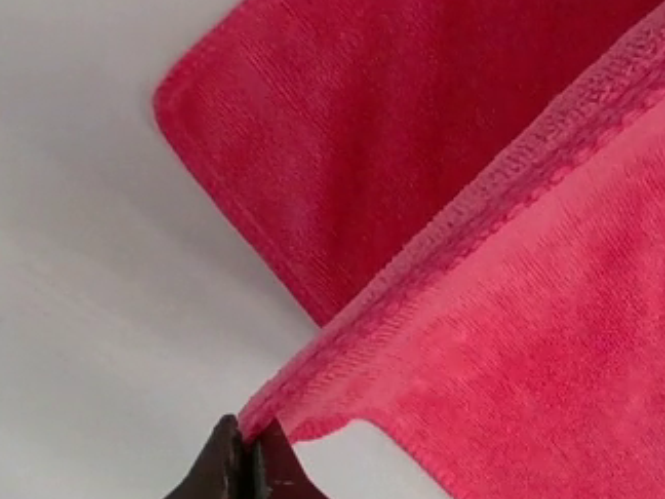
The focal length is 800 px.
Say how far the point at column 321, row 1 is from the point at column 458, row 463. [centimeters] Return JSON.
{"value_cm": 14.4}
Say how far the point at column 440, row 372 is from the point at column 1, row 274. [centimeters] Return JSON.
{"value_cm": 14.3}
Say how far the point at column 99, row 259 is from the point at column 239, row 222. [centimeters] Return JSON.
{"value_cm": 4.7}
